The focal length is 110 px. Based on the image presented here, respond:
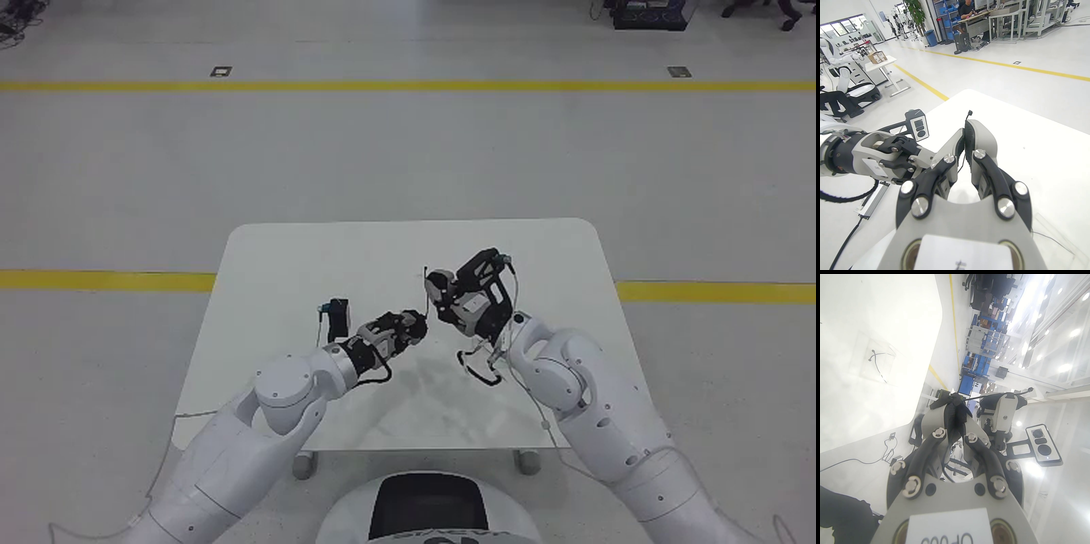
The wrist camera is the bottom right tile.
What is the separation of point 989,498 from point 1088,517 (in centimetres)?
455.5

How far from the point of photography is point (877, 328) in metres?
0.27

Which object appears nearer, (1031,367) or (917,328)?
(917,328)

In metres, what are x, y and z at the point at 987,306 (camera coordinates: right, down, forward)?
(1.014, -3.167, 3.467)

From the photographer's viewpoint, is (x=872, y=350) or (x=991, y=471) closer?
(x=991, y=471)

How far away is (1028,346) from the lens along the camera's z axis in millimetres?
5395

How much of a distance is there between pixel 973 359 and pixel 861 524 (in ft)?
20.33

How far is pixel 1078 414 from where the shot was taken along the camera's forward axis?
3.45m

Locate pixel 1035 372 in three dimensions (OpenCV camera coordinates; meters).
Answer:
(3.730, -1.678, 5.178)

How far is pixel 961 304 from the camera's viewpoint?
112.84 inches

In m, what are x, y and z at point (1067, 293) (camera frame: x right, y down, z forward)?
(4.131, -4.240, 4.024)

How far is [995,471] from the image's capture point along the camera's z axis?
0.07 metres

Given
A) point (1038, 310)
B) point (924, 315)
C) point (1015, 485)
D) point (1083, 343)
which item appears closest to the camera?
point (1015, 485)

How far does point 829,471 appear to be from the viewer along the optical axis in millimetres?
1001

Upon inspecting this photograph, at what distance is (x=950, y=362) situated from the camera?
377.4 cm

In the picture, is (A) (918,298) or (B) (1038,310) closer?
(A) (918,298)

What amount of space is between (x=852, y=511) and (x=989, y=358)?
5932 millimetres

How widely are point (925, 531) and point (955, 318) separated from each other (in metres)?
3.68

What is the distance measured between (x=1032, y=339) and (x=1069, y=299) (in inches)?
61.48

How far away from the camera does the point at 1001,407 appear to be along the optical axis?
0.14 meters

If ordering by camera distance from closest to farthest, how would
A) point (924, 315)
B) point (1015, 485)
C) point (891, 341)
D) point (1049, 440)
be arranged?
1. point (1015, 485)
2. point (1049, 440)
3. point (891, 341)
4. point (924, 315)

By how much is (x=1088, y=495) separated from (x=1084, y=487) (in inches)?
5.93

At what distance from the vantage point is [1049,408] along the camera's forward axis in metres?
4.51
